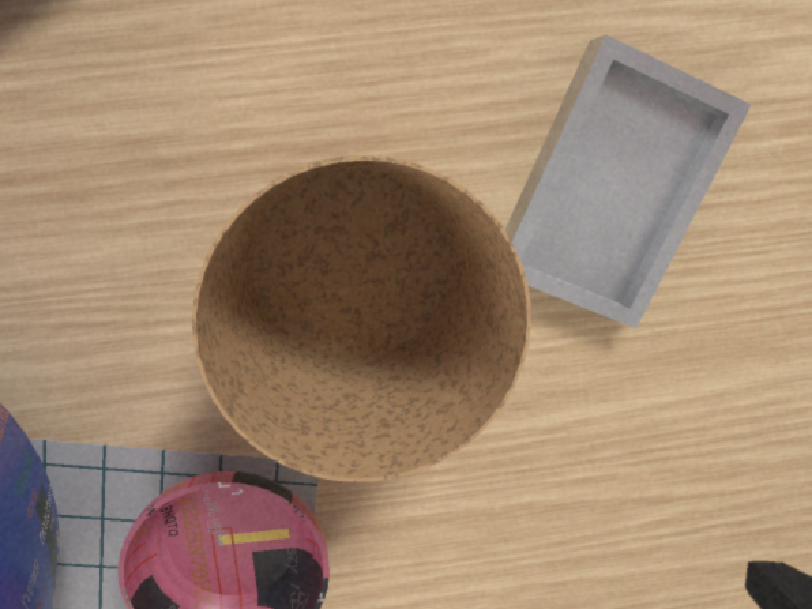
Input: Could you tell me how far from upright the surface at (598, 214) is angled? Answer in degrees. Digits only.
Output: 90
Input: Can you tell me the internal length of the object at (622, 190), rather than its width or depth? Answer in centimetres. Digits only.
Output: 7.9
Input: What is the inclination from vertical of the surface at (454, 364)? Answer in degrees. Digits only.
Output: 4
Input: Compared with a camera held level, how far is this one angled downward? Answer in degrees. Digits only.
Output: 74
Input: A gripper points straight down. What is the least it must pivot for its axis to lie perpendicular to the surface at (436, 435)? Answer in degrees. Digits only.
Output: 89
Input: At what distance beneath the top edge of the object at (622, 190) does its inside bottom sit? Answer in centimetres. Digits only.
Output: 0.8
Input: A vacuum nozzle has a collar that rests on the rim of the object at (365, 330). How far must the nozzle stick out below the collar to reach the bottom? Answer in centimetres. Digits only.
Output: 8.4
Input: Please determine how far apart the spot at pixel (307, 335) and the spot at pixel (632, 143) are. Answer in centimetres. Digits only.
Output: 14.5
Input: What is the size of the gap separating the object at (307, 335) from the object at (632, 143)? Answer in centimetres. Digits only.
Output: 1.5
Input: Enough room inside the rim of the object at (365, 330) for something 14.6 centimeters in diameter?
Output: no
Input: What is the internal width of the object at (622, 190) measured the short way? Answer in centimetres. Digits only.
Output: 4.9
